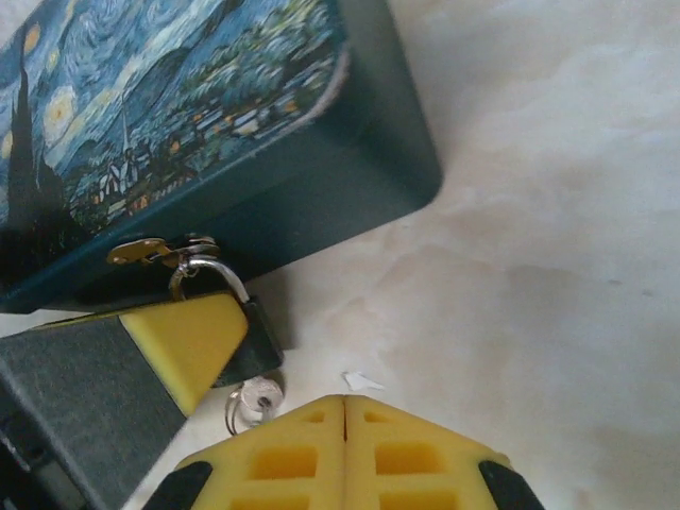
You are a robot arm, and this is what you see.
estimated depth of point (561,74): 13.5 cm
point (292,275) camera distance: 17.6 cm
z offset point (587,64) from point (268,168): 3.0 cm
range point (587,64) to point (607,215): 5.0 cm
